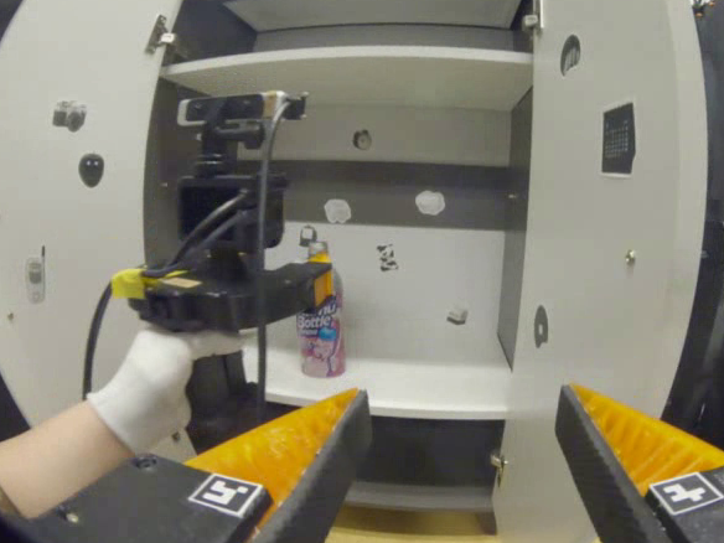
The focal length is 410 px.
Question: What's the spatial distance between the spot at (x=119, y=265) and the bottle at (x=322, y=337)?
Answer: 287 millimetres

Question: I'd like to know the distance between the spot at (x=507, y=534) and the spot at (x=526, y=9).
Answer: 833 millimetres

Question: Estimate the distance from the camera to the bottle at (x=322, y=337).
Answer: 524 millimetres

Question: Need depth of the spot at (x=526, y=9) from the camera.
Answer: 412 millimetres

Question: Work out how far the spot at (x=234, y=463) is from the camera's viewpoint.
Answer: 100 millimetres

